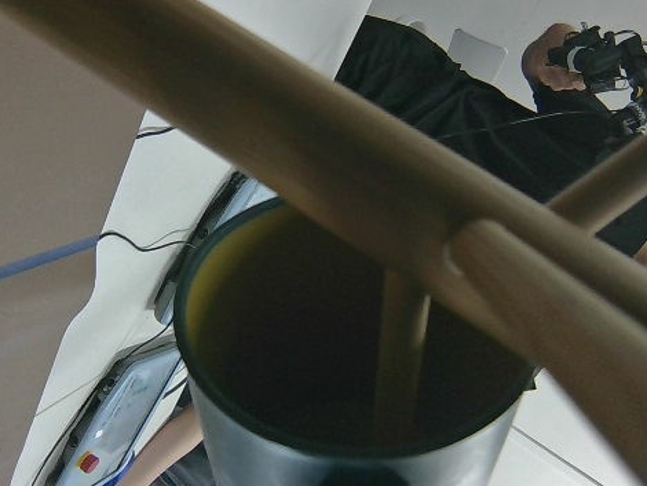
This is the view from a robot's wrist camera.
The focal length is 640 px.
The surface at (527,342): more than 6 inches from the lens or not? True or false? False.
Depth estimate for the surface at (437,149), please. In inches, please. 4.7 inches.
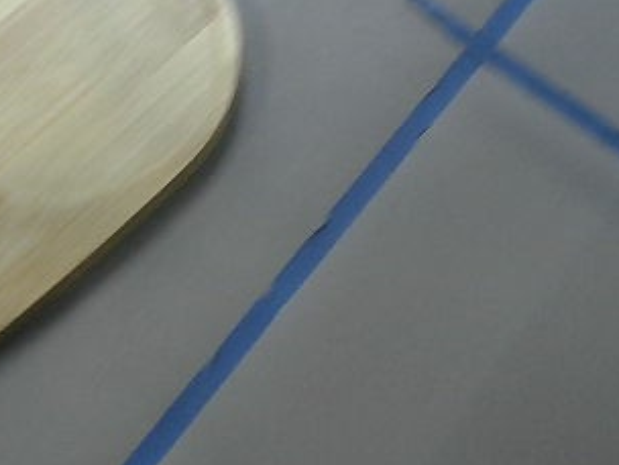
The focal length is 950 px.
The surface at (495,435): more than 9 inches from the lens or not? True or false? True.
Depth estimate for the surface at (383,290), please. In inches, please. 14.3 inches.
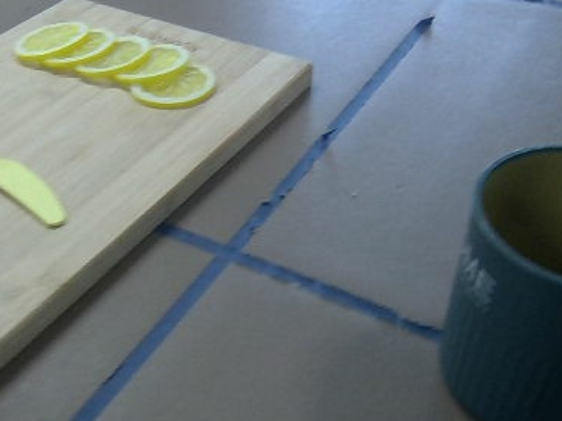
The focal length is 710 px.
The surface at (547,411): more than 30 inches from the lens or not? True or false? False.
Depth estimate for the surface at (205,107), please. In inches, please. 19.6 inches.
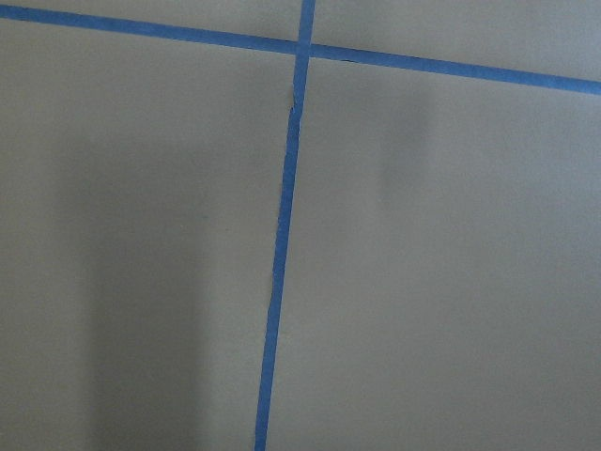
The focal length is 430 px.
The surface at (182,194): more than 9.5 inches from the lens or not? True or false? True.
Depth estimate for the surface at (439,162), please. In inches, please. 13.6 inches.
